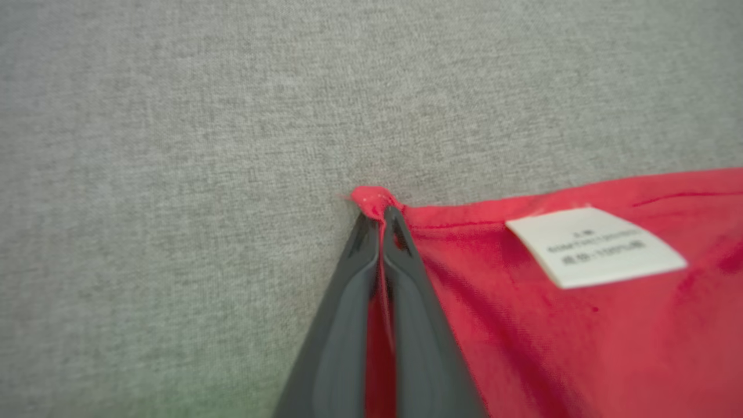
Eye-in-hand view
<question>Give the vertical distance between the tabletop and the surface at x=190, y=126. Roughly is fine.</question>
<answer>0 in.</answer>
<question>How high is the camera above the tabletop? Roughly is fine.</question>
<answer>3 in.</answer>
